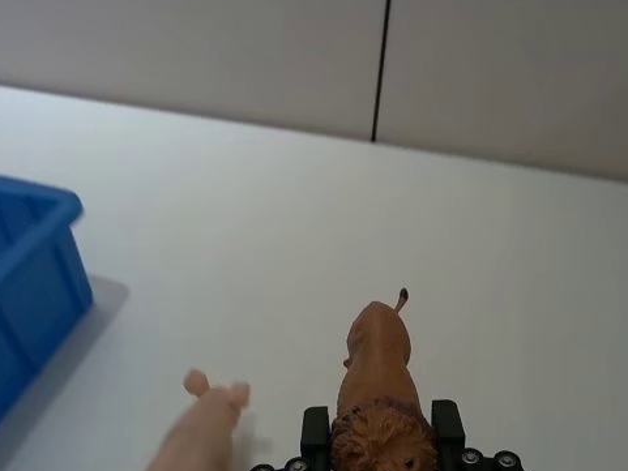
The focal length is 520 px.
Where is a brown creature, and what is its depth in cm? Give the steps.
Pixel: (381, 448)
Edges: (336, 418), (420, 403)
Apparent size = √((420 − 336)² + (418 − 403)²) = 85 px
True size ≈ 2.6 cm
Distance = focal length × true size / apparent size = 520 × 2.6 / 85 = 15.9 cm
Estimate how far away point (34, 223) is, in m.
0.282
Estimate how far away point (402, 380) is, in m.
0.165
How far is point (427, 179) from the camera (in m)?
0.458
